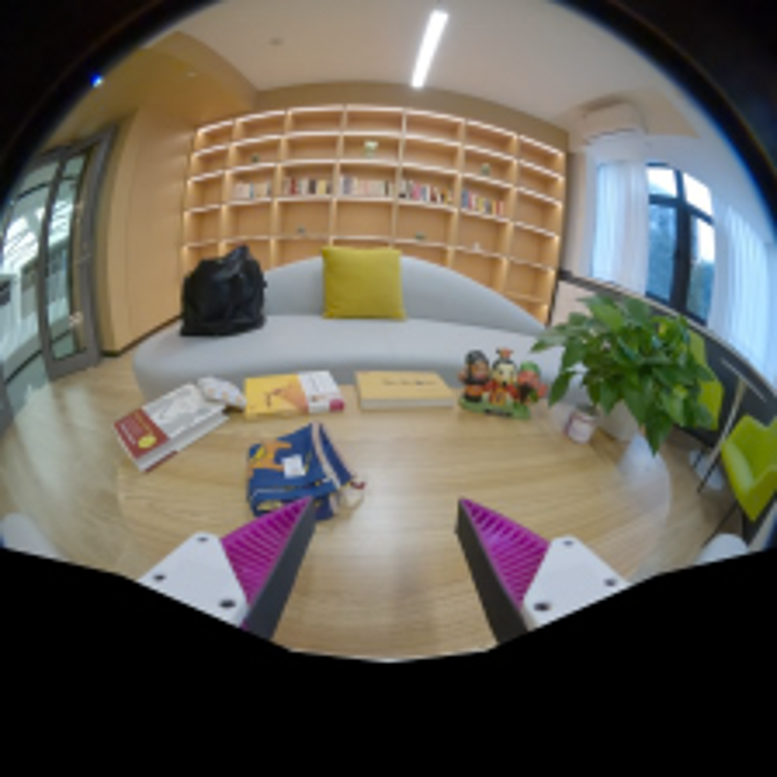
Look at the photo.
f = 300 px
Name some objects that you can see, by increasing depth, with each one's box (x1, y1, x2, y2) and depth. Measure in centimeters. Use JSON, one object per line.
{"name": "blue fabric pouch", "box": [246, 423, 361, 520], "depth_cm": 38.8}
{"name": "red and white book", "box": [114, 385, 229, 472], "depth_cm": 42.6}
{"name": "small white jar", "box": [565, 402, 597, 444], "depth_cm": 55.8}
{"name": "colorful cartoon figurine", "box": [517, 361, 548, 416], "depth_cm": 62.7}
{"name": "colorful cartoon figurine", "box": [458, 350, 489, 402], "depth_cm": 63.4}
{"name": "tan book", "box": [357, 371, 454, 409], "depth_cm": 64.8}
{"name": "colorful cartoon figurine", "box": [486, 347, 517, 409], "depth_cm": 65.4}
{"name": "black backpack", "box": [180, 246, 267, 336], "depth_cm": 98.5}
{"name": "yellow pillow", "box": [323, 246, 406, 319], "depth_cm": 139.3}
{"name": "light gray sofa", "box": [132, 257, 562, 399], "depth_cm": 158.6}
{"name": "wooden bookshelf", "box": [180, 104, 565, 323], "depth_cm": 254.4}

